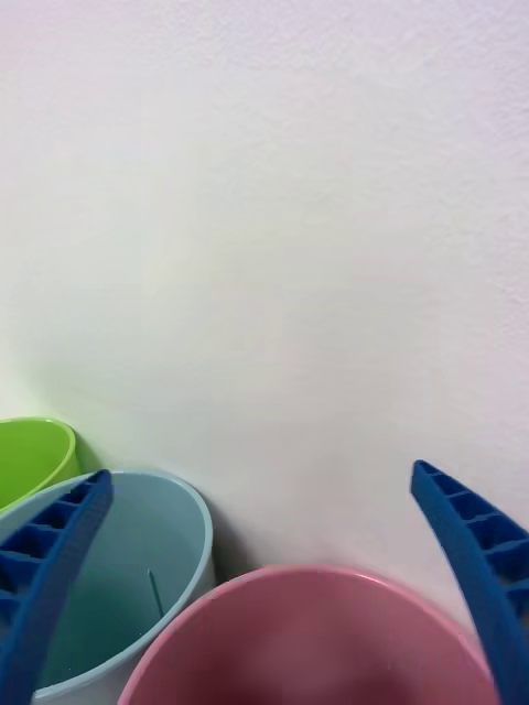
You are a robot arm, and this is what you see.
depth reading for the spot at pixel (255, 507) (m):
0.284
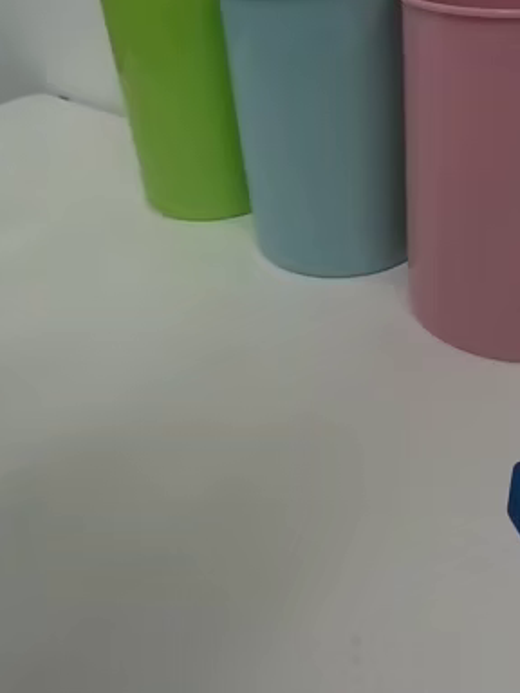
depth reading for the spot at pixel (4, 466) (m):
0.438
